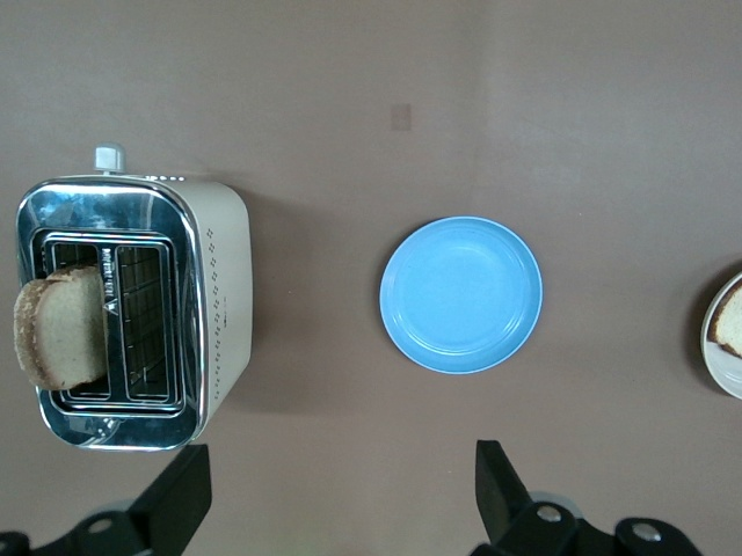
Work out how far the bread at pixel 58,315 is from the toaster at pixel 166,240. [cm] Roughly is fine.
The straight-line distance between the bread at pixel 58,315 and the toaster at pixel 166,240 is 10 cm.
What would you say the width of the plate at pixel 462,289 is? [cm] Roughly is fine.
Width-wise, the plate at pixel 462,289 comes in at 20 cm.
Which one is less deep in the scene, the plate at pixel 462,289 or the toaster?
Between the plate at pixel 462,289 and the toaster, the lens is nearest to the toaster.
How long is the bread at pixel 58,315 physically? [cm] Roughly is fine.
The estimate for the length of the bread at pixel 58,315 is 10 cm.
